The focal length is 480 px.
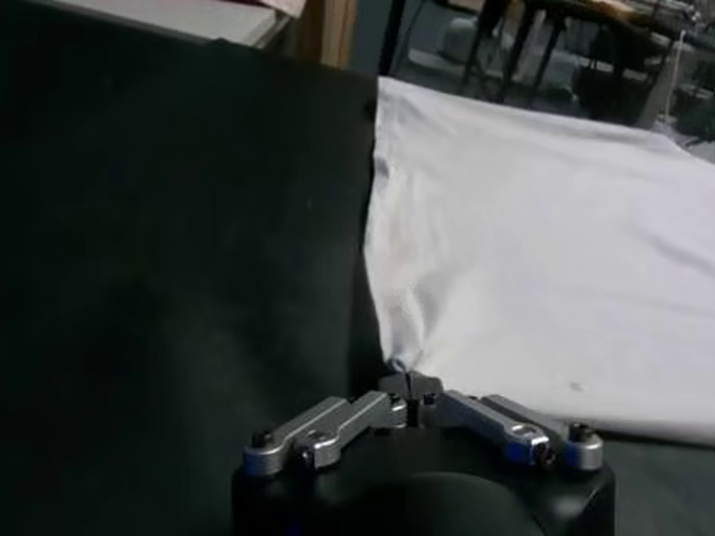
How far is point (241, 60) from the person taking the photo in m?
0.539

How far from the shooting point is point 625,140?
22.60 inches

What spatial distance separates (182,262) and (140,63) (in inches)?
12.06

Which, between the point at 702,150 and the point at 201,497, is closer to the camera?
the point at 201,497

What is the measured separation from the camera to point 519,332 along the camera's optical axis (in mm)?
285

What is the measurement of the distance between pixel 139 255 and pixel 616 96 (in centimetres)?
408.9

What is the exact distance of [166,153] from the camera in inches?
14.46

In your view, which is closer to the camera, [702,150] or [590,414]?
[590,414]

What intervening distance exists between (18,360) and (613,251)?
15.54 inches

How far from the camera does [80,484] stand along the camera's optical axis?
0.596 ft

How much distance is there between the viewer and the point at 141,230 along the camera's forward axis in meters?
0.295

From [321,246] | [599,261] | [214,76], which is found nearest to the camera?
[321,246]

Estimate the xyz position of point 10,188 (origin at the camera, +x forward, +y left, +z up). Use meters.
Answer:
(0.302, 0.210, 0.048)

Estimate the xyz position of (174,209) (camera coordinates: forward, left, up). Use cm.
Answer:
(31.7, 11.8, 3.8)

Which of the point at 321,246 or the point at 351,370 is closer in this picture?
the point at 351,370

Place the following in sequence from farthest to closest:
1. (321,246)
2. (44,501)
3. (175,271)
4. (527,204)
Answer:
(527,204) > (321,246) > (175,271) > (44,501)

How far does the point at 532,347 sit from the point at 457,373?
53 millimetres

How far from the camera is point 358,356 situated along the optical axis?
0.250m

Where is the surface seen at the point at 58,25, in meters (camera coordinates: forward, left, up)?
(0.521, 0.313, 0.255)

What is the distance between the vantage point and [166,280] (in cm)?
26.7

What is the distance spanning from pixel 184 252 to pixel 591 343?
0.831 ft

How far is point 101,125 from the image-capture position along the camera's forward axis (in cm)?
38.0

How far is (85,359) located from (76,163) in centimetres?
17.3
